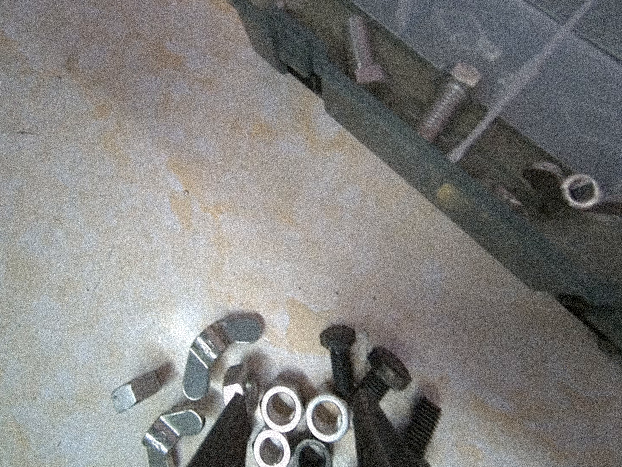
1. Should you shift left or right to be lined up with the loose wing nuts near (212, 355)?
left
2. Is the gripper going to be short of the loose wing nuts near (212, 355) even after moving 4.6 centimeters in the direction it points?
yes
